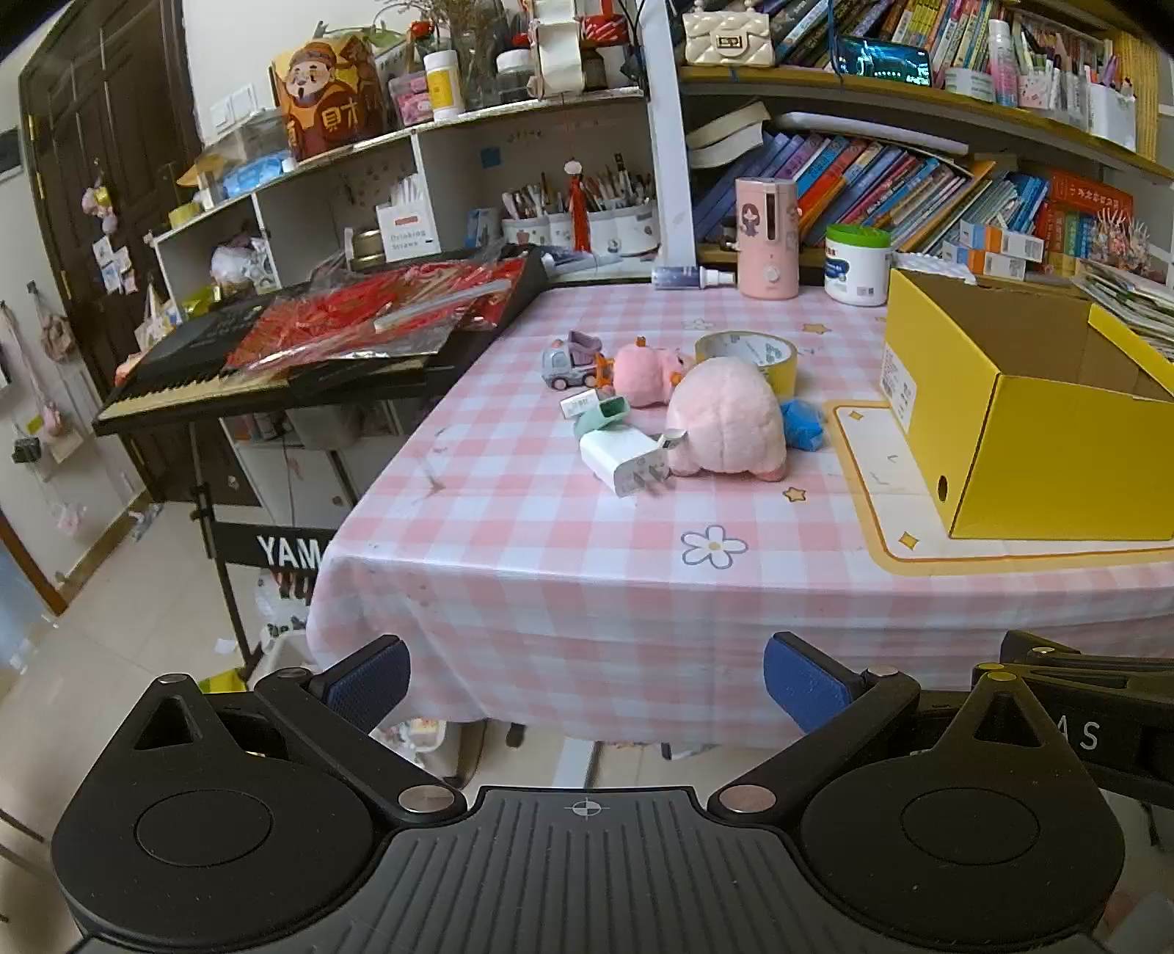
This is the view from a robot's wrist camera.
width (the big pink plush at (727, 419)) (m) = 0.076
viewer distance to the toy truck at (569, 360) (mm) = 499
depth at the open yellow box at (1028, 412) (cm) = 23.3
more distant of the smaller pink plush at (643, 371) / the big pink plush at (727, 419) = smaller pink plush
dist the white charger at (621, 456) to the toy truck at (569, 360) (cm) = 17.3
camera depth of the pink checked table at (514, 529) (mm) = 363
